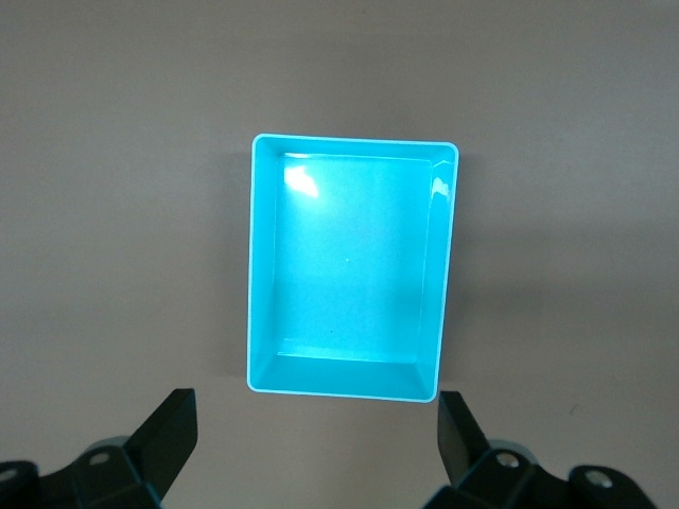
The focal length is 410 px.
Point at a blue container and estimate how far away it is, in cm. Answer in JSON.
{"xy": [352, 214], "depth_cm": 58.8}
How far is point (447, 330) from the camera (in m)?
0.609
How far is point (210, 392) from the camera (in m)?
0.631
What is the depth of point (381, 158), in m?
0.576
